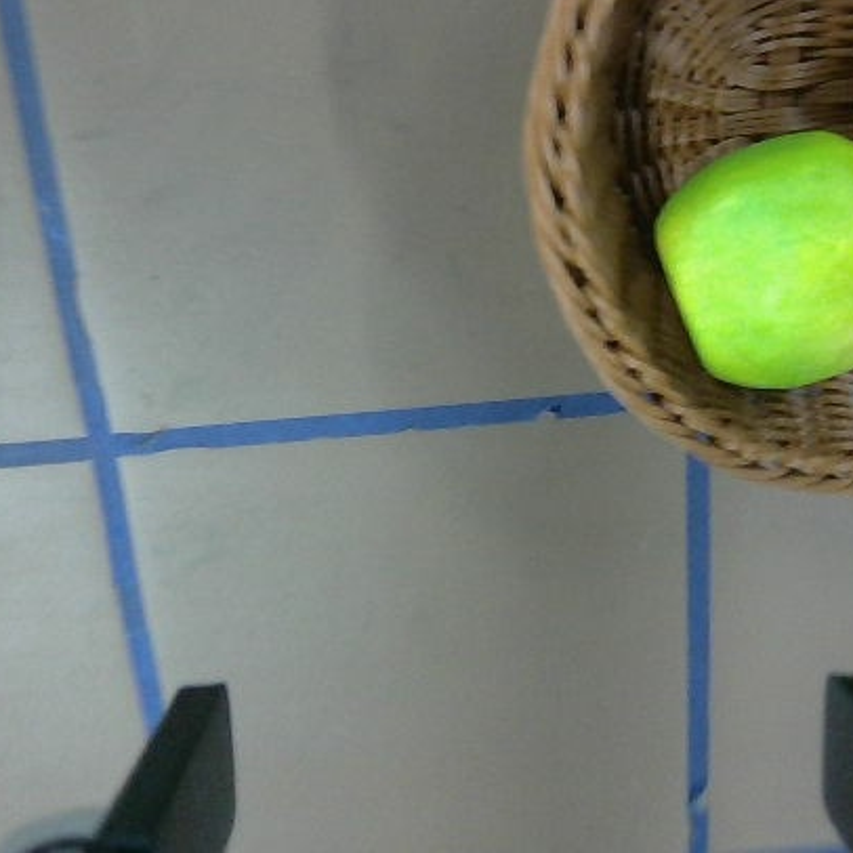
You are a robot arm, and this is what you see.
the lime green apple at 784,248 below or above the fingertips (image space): above
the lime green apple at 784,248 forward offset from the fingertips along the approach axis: 5.5 inches
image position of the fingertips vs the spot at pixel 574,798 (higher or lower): higher
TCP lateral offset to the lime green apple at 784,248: 3.4 inches right
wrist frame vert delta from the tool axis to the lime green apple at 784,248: 2.9 inches up
